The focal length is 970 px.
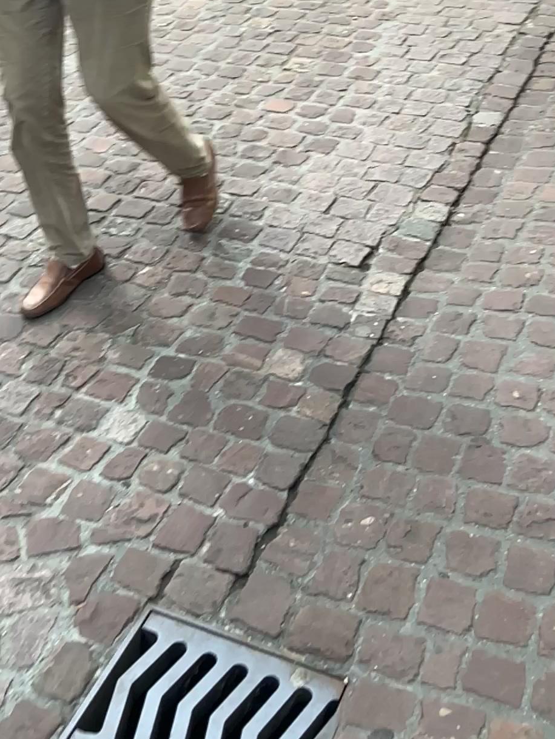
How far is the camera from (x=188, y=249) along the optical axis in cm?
251

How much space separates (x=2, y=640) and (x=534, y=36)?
9.31 feet

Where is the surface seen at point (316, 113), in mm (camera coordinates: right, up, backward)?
(127, 833, -3089)

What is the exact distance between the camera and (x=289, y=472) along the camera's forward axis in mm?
1927

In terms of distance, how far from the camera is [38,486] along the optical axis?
1.92 m

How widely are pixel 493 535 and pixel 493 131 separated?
160 centimetres

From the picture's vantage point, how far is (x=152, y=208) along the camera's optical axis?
8.77 ft

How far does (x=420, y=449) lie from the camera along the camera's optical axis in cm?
193

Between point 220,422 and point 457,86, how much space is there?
5.71 feet

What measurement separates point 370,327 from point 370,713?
95 centimetres

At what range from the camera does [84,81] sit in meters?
2.15

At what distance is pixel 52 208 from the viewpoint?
2.33m

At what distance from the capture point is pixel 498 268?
7.80ft

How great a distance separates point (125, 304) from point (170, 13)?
6.45ft

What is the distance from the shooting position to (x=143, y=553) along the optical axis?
1794 millimetres

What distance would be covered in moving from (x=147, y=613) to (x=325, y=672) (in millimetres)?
323

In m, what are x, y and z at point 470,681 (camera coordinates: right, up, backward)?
(0.30, -0.47, -1.54)

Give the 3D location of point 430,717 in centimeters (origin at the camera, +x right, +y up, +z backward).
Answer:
(23, -52, -151)
